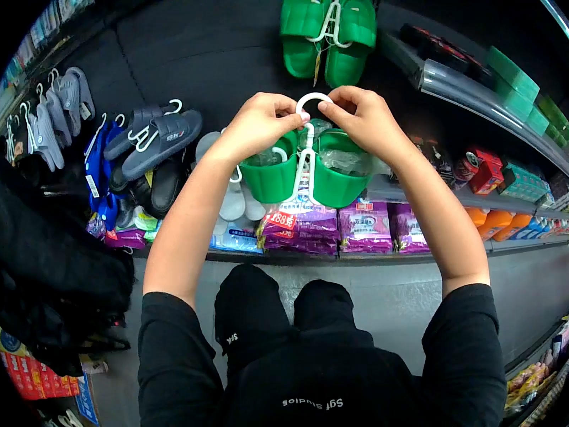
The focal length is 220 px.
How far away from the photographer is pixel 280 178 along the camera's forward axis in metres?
0.340

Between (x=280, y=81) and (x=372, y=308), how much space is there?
3.126ft

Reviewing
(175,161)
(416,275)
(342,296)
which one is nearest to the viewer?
(175,161)

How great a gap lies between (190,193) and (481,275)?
40.5 centimetres

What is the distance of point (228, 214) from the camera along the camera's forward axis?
619 millimetres

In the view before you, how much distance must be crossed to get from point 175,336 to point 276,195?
26.6 centimetres

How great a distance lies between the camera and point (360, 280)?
0.919 meters

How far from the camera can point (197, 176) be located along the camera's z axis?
234mm

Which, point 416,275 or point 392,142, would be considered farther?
point 416,275

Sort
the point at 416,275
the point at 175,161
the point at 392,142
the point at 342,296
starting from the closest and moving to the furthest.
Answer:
1. the point at 392,142
2. the point at 175,161
3. the point at 342,296
4. the point at 416,275

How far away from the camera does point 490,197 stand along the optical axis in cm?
51.8

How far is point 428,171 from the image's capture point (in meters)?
0.219

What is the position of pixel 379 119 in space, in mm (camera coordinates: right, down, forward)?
(107, -111, 220)

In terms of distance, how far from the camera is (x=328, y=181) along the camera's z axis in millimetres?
339

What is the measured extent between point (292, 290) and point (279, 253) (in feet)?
0.667

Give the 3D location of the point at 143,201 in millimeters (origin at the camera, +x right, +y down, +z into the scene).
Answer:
(-517, -46, 678)

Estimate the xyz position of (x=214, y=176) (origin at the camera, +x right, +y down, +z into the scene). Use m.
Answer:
(-0.079, -0.041, 0.235)

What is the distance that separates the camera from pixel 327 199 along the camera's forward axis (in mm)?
371

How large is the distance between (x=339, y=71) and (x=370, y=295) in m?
0.888

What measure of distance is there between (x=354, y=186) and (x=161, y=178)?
0.549 metres

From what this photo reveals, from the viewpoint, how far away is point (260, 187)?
353mm
